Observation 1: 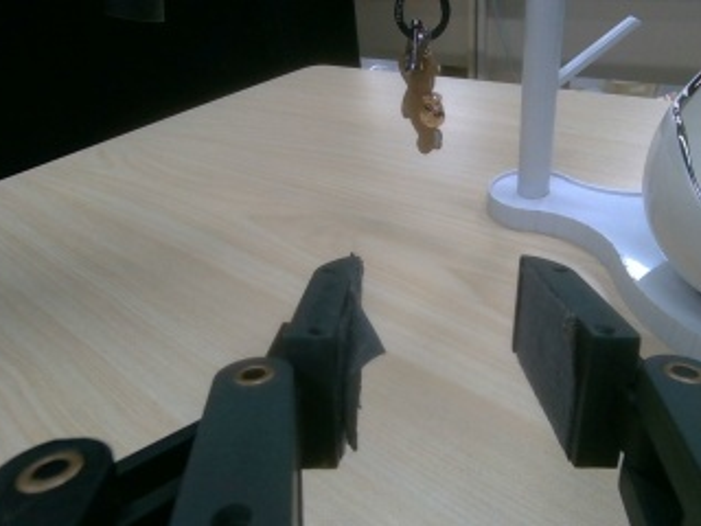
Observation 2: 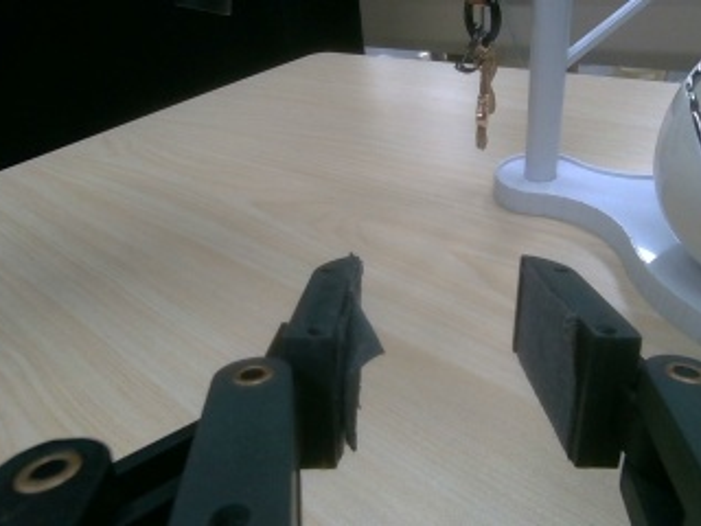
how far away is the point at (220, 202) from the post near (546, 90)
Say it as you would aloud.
Twenty-four centimetres.
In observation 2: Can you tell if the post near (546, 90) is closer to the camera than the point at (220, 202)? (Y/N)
Y.
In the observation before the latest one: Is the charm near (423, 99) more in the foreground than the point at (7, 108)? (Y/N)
Y.
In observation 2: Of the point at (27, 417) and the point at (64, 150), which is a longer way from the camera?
The point at (64, 150).
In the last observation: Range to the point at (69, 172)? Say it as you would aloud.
Forty-five centimetres.
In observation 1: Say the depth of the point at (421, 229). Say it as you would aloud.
Thirty-one centimetres.
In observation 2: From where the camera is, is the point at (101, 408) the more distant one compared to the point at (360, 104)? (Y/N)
N.
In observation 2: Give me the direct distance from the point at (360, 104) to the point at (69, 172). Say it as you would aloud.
Twenty-eight centimetres.
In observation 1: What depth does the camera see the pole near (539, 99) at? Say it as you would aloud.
Twenty-six centimetres.
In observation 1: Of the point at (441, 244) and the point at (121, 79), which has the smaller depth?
The point at (441, 244).
